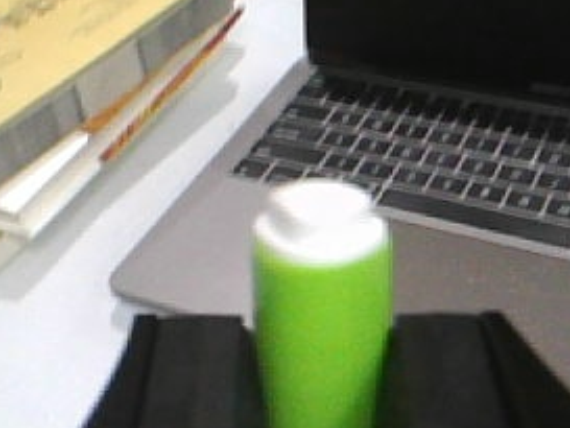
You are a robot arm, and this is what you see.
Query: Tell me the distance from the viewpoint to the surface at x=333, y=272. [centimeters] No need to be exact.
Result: ~10 cm
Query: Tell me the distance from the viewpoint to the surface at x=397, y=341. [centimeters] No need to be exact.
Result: ~11 cm
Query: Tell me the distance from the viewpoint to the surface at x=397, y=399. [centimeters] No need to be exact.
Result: ~11 cm
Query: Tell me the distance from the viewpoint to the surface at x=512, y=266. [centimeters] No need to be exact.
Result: ~45 cm
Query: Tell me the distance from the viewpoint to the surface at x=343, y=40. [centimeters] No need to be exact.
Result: ~59 cm
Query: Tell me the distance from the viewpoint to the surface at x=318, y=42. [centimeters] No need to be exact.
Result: ~59 cm
